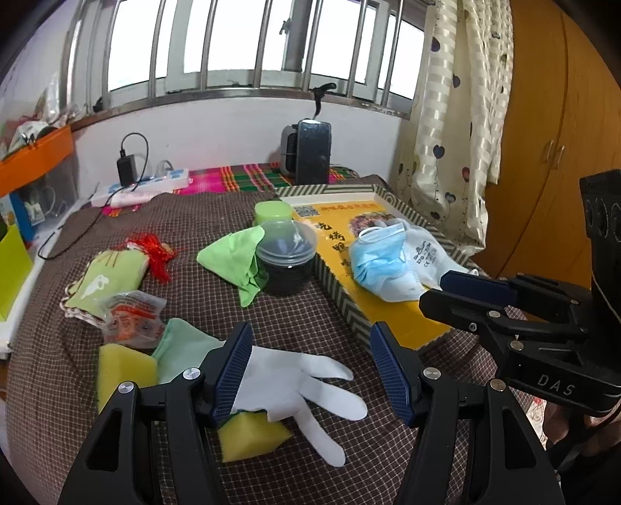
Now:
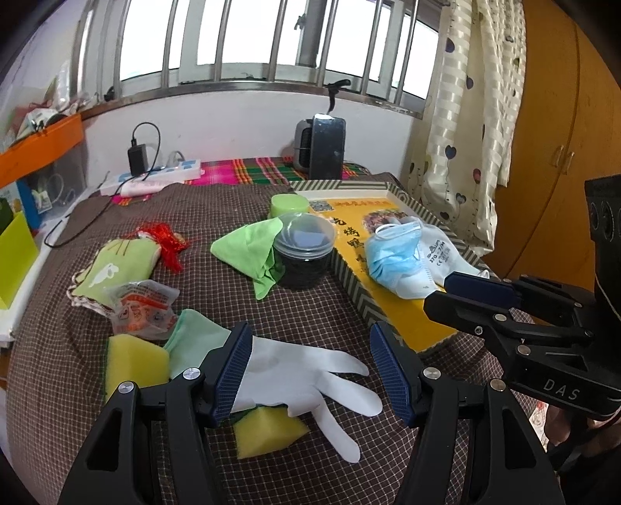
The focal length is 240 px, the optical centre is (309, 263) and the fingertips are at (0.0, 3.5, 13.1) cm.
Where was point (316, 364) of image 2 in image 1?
[301, 369]
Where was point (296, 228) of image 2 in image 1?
[279, 236]
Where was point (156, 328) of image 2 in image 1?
[145, 337]
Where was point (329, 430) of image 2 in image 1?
[313, 434]
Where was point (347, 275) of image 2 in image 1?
[331, 280]
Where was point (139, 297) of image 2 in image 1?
[128, 308]
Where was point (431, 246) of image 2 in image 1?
[418, 247]
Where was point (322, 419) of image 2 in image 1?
[305, 424]
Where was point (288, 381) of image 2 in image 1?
[271, 387]
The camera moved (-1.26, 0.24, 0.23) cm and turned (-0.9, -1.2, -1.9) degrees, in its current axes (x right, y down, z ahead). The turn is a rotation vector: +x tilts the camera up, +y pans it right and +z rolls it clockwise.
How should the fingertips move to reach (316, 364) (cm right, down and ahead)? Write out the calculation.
In image 1: (301, 369)
Lens distortion: too large to triangulate
Estimated depth ≈ 19.1 cm
Right of the camera ≈ 0.6 cm
Down from the camera ≈ 8.5 cm
Offset = (right, down, depth) - fingertips = (0.6, 8.5, 19.1) - (0.0, 3.5, 13.1) = (0.6, 5.0, 6.0) cm
If I closed now, would that point be between the fingertips? no
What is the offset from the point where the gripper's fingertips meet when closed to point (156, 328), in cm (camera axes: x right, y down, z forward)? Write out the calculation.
In image 1: (145, 337)
Lens distortion: too large to triangulate
Estimated depth ≈ 17.7 cm
Right of the camera ≈ -13.7 cm
Down from the camera ≈ 5.7 cm
Offset = (right, down, depth) - fingertips = (-13.7, 5.7, 17.7) - (0.0, 3.5, 13.1) = (-13.7, 2.2, 4.6) cm
If I closed now, would that point be between the fingertips? no
